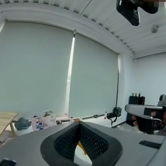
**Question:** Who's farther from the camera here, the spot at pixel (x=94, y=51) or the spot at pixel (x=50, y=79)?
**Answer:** spot at pixel (x=94, y=51)

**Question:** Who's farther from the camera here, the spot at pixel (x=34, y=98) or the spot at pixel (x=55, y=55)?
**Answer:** spot at pixel (x=55, y=55)

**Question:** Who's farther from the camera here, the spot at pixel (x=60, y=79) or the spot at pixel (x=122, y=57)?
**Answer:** spot at pixel (x=122, y=57)

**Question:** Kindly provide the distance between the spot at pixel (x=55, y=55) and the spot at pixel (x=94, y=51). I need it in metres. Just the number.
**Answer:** 1.01

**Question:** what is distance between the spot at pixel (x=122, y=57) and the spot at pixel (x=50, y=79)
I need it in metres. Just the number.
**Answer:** 2.36

